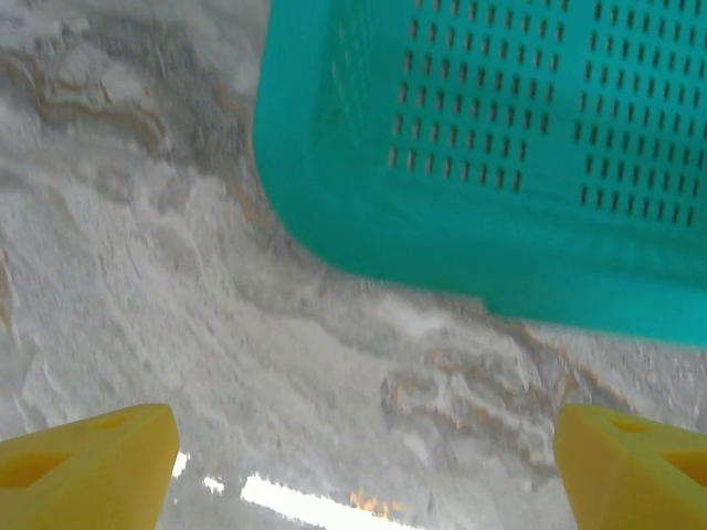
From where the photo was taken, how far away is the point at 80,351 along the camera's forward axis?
0.192 metres

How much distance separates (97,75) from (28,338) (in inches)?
4.70

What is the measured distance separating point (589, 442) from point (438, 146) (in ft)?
0.507

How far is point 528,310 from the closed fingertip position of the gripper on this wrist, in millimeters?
49

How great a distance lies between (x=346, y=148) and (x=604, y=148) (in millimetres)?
130

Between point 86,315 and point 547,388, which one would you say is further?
point 547,388

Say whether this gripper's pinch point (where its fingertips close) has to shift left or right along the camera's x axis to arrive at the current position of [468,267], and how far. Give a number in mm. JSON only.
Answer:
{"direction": "right", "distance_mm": 25}

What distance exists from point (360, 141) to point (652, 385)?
0.201 m

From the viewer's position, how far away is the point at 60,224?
0.188 m

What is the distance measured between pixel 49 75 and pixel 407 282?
0.615ft

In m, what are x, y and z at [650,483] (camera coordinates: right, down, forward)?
(0.044, 0.033, 0.064)

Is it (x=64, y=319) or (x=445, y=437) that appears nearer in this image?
(x=64, y=319)

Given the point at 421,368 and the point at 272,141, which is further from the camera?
the point at 421,368

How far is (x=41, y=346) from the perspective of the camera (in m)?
0.189

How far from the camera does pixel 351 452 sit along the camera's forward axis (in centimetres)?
21.0

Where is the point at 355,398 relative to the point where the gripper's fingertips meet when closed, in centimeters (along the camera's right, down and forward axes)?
(-0.3, 2.9, 11.6)

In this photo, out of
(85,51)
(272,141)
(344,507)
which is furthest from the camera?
(344,507)

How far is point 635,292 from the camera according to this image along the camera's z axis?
0.362 ft

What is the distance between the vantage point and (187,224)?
19.5 cm

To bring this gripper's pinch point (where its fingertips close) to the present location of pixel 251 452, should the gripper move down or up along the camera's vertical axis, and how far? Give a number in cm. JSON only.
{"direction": "down", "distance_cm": 5.3}

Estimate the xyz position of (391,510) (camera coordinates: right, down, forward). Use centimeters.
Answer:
(1.6, 12.2, 21.4)

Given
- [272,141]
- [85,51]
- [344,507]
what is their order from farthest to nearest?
[344,507]
[85,51]
[272,141]

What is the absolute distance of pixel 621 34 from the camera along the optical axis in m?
0.214

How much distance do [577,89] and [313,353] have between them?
0.183 metres

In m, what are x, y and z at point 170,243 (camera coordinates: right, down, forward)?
(-0.085, -0.010, 0.195)

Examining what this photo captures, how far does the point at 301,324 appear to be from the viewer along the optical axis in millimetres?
204

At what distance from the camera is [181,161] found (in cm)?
19.4
